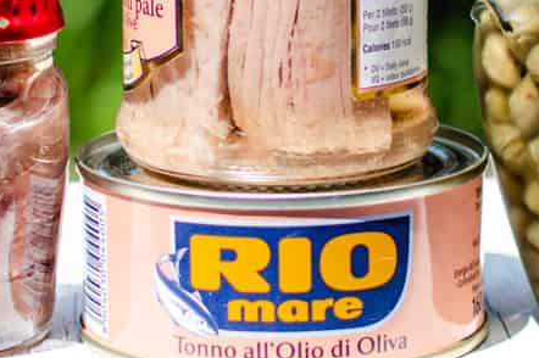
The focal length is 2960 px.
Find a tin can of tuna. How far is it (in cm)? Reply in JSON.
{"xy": [285, 269], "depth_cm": 63.7}
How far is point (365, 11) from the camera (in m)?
0.637
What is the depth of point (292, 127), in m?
0.631
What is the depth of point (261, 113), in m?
0.631
